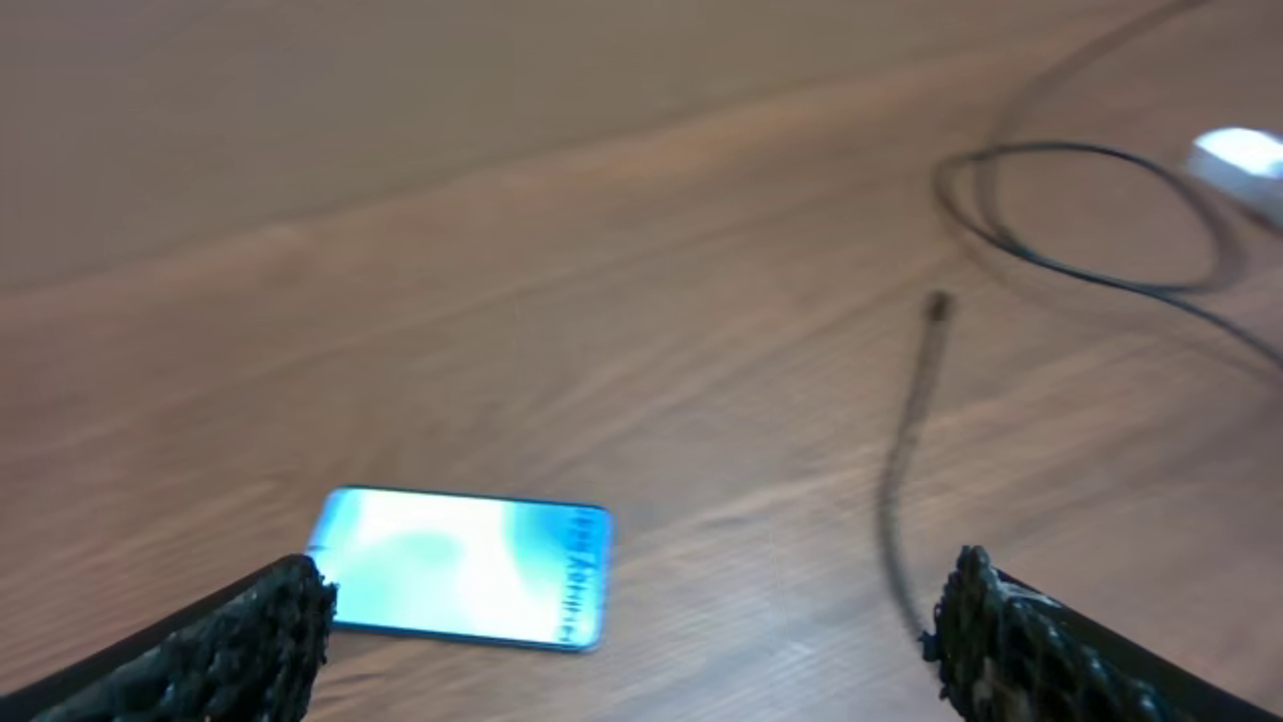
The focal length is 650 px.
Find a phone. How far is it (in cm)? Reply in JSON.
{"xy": [462, 568], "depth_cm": 33.6}
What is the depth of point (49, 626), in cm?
33.3
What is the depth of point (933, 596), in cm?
32.9
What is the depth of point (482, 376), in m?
0.428
